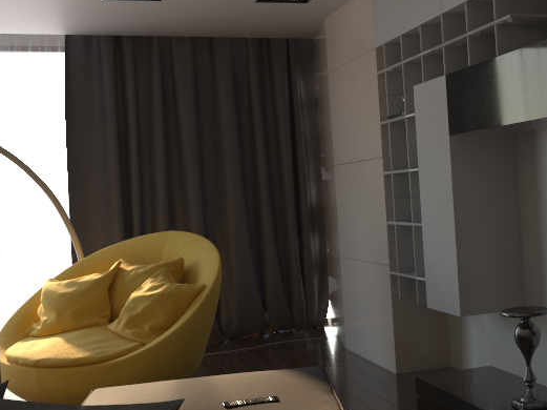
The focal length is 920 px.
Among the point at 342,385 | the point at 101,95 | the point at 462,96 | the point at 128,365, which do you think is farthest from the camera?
the point at 101,95

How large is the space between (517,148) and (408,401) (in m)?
1.54

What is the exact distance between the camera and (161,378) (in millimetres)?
5343

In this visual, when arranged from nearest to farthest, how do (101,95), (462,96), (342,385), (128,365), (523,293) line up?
(462,96) < (523,293) < (128,365) < (342,385) < (101,95)

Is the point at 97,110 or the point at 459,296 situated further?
the point at 97,110

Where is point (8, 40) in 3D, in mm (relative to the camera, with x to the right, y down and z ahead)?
(-2035, -1290, 7735)

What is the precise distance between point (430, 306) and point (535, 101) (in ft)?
5.71

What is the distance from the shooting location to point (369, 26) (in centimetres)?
598

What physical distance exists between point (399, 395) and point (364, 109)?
196 centimetres

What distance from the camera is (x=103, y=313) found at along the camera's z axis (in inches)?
235

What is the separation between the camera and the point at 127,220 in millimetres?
7708

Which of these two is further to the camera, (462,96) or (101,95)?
(101,95)

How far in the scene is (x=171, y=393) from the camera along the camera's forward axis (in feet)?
12.4

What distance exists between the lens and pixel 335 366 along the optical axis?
6.37 meters

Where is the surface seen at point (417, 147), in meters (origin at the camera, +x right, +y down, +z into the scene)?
(0.82, -0.33, 5.26)

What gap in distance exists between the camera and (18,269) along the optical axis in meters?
7.75

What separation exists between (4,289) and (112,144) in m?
1.42

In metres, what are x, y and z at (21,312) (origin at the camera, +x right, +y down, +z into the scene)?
(-1.58, 0.69, 6.29)

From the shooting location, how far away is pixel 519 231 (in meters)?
4.87

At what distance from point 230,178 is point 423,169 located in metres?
2.88

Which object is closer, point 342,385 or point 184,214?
point 342,385

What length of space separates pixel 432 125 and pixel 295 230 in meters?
3.11

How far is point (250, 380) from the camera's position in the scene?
12.9 ft
